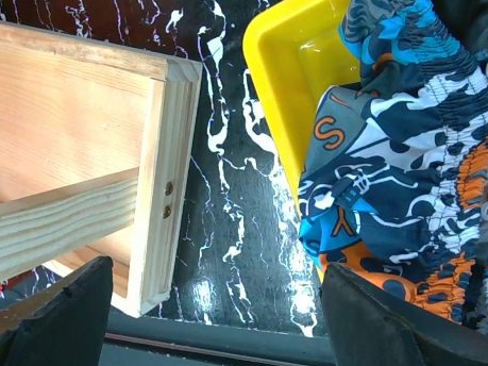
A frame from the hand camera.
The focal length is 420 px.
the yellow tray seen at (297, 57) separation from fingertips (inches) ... 7.7
